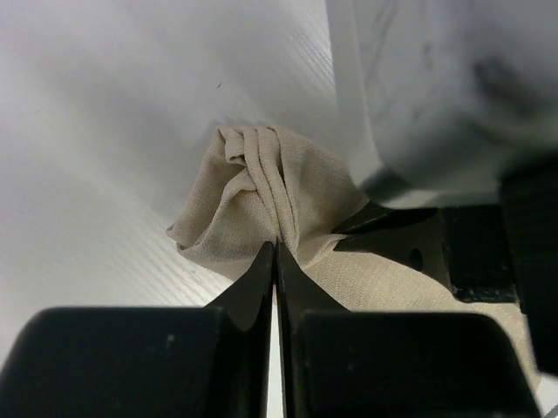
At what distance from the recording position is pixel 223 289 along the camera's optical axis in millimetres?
195

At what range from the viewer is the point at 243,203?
15.4cm

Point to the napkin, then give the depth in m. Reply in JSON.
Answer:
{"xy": [261, 183], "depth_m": 0.151}

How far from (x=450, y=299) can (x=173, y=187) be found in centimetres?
18.4

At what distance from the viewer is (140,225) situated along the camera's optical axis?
177mm

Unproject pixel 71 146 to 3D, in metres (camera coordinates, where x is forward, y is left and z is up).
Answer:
(0.163, 0.100, 0.031)

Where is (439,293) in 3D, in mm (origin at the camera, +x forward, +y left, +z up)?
(218, -102, -53)

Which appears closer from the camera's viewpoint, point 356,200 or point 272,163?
point 272,163

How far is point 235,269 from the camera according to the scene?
0.168 m

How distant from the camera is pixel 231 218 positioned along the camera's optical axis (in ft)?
0.502

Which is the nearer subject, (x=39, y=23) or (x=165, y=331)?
(x=165, y=331)

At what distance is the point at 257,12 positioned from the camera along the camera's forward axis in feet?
0.544

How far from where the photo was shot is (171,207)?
0.179 metres

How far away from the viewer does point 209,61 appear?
0.547ft

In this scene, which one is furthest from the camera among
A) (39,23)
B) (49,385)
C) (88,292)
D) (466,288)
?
(88,292)

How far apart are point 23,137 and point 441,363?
0.190 meters

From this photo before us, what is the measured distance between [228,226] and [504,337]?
0.127 meters

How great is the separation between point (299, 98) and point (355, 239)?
79 millimetres
